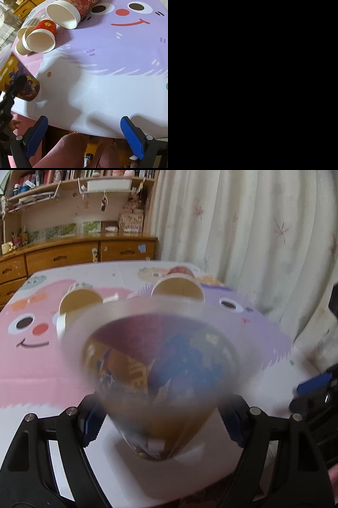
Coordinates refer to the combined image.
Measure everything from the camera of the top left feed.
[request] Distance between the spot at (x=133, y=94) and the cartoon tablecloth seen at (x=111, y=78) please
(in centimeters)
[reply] 4
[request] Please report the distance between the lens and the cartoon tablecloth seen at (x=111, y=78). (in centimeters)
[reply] 15
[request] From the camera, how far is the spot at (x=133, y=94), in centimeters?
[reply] 13
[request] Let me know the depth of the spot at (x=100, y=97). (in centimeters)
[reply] 15
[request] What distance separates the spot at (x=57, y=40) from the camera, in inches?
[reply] 9
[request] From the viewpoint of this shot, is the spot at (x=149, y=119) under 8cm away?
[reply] no
